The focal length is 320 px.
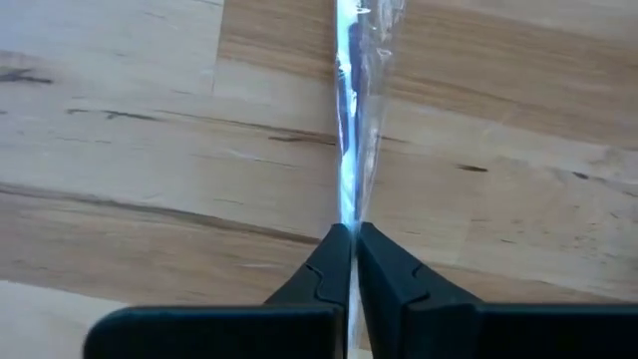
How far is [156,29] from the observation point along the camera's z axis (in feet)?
0.331

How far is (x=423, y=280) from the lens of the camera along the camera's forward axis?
6.5 centimetres

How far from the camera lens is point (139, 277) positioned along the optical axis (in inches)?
4.69

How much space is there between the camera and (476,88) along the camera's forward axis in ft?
0.320

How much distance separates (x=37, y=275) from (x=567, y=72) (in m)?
0.197

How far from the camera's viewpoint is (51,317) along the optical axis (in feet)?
0.413

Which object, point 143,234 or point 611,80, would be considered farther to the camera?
point 143,234

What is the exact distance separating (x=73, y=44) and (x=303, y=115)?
0.258ft

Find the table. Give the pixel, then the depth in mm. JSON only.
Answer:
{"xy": [121, 150], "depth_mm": 110}

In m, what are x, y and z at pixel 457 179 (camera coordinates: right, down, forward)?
(0.042, 0.000, 0.103)

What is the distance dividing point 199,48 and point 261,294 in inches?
3.40

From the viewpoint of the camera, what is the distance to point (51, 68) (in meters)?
0.106

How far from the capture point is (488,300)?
11.0 centimetres

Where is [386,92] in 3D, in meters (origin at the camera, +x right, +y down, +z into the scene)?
(0.019, -0.027, 0.100)

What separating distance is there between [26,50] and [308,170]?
3.97 inches

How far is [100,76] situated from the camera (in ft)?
0.344
